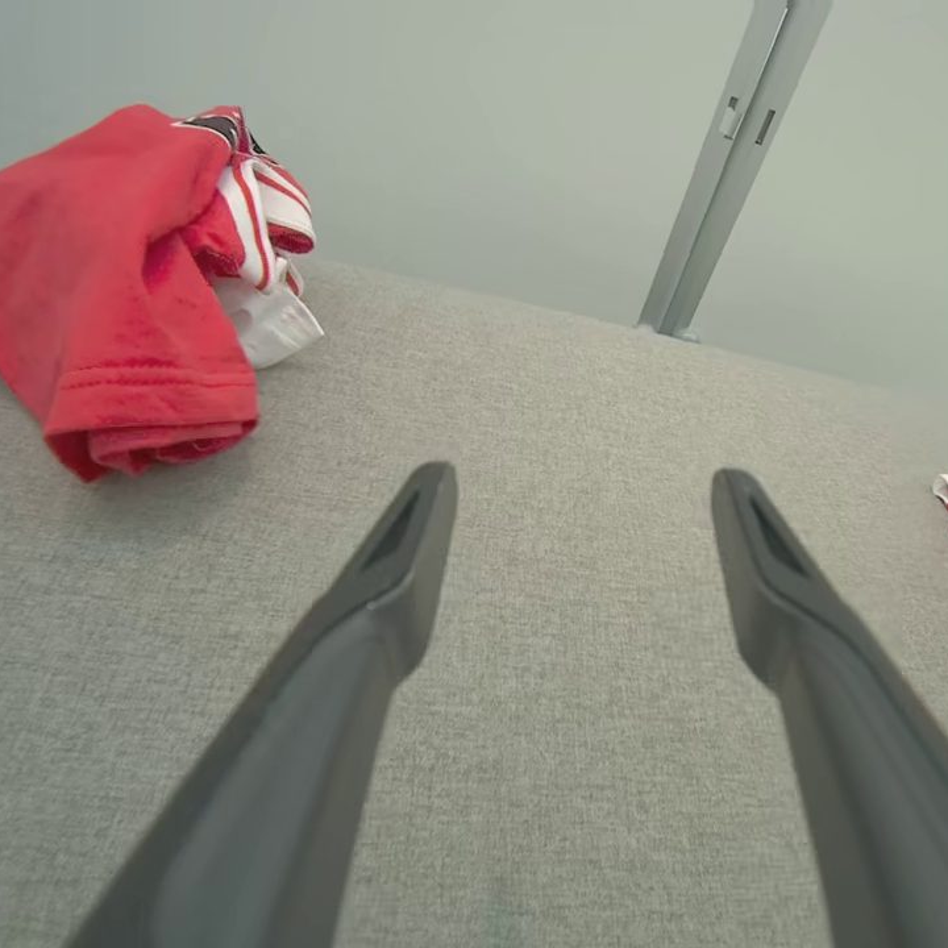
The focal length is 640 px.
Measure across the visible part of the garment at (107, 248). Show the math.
True size ≈ 11.3 cm
Edges: (24, 403), (176, 120)
Size in pixels = √((176 - 24)² + (403 - 120)²) = 321 px
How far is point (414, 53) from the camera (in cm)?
49.4
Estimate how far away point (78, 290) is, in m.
0.179
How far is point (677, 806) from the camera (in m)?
0.186
